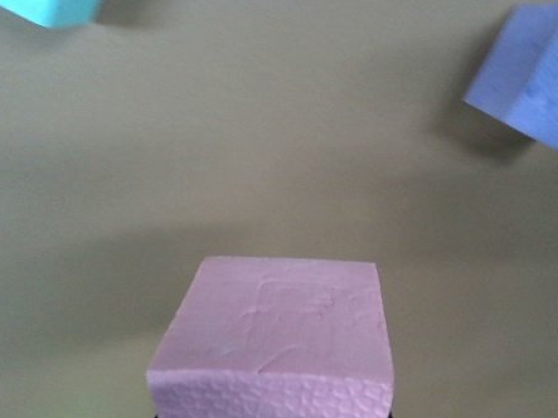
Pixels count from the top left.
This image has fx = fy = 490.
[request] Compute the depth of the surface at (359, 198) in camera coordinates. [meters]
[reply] Approximately 0.313 meters.
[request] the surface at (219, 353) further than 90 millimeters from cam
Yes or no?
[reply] Yes.
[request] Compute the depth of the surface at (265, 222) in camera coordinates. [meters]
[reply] Approximately 0.319 meters.
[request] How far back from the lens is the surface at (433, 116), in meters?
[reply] Approximately 0.293 meters.
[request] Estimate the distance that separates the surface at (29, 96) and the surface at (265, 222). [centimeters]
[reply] Approximately 15.4 centimeters.
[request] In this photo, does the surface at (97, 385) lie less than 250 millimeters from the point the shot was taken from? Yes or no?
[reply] No.
